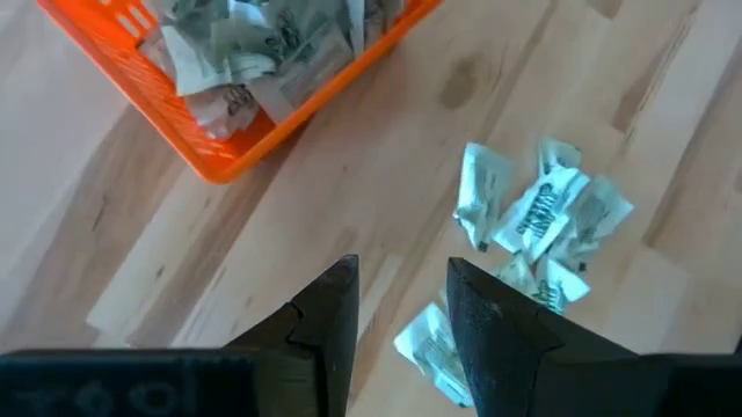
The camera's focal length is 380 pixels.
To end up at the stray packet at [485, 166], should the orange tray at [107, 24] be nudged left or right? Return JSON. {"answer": "right"}
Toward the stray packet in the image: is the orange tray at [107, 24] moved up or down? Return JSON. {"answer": "down"}
